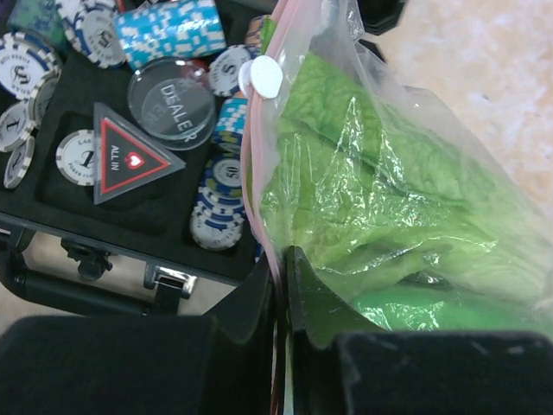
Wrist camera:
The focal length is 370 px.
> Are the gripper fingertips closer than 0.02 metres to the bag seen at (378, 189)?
No.
